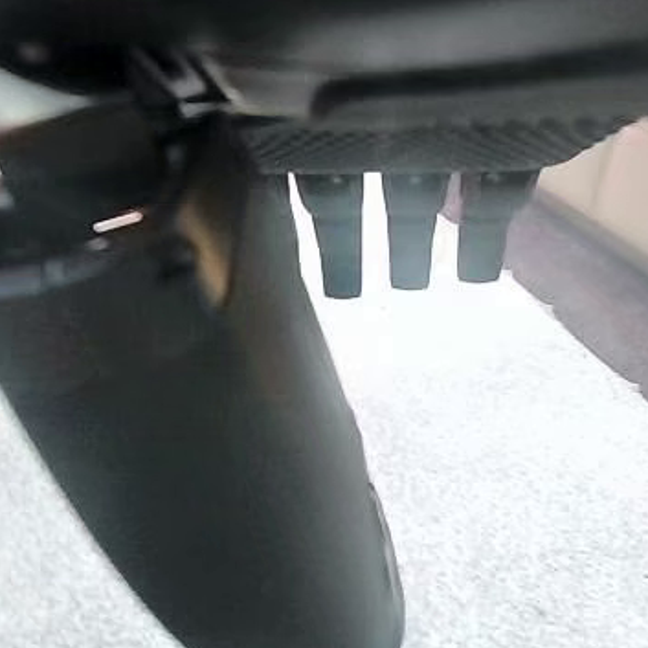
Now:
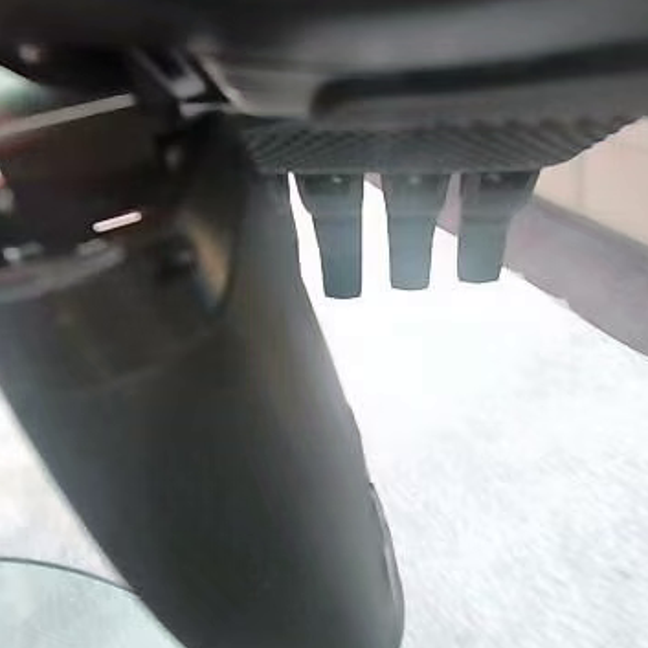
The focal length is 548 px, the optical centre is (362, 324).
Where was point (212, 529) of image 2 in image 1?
on the gripper
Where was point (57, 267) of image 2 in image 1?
on the gripper
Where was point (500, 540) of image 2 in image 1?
[400, 537]
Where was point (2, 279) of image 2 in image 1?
on the gripper
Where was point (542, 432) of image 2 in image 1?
[486, 432]
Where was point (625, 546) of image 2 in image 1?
[548, 578]
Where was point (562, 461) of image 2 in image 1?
[500, 468]
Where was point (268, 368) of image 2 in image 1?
on the gripper
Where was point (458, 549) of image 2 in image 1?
hidden
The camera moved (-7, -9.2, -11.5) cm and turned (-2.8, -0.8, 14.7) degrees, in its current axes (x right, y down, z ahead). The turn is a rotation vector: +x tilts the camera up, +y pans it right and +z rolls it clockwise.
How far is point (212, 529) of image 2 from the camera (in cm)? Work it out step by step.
Same point in image 1: it moves with the camera, so can't triangulate
Depth by eye ≈ 6.6 cm
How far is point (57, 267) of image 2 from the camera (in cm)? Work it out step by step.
Same point in image 1: it moves with the camera, so can't triangulate
Depth by eye ≈ 5.1 cm
